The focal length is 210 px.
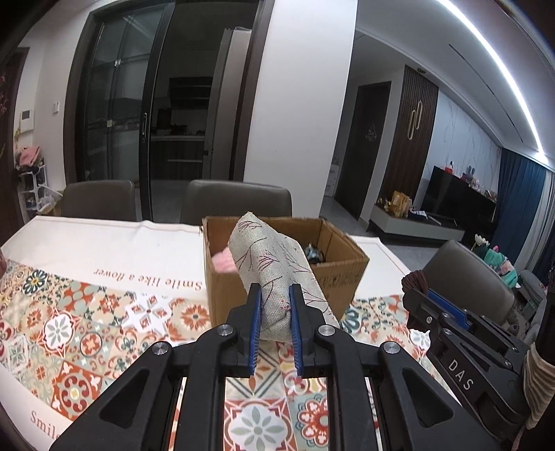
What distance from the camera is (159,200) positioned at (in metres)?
2.473

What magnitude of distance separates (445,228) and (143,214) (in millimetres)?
3674

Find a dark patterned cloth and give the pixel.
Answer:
(313, 253)

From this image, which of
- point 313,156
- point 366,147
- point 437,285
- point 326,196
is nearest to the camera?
point 437,285

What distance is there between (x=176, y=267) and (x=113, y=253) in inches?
7.52

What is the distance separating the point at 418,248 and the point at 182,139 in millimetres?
3771

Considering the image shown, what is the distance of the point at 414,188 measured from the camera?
243.4 centimetres

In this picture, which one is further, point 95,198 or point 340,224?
point 340,224

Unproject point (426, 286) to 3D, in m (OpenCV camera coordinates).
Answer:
(0.131, 0.044, 0.148)

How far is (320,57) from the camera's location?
3.330 ft

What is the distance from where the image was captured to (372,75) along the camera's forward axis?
230.6 centimetres

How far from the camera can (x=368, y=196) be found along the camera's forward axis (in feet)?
8.786

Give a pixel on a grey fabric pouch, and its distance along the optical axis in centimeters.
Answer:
(274, 267), 12.3 centimeters

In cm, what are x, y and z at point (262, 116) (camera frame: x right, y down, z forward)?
(-8.0, -75.4, 119.6)

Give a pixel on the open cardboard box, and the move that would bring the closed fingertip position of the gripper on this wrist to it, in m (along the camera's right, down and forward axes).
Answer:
[346, 274], offset (0.103, 0.021, 0.161)

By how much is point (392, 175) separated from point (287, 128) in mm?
1744

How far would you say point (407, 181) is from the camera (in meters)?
2.366

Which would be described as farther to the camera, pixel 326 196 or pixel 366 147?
pixel 326 196

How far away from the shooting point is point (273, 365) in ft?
0.923

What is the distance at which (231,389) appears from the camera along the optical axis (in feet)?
0.771

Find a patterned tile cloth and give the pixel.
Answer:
[69, 330]
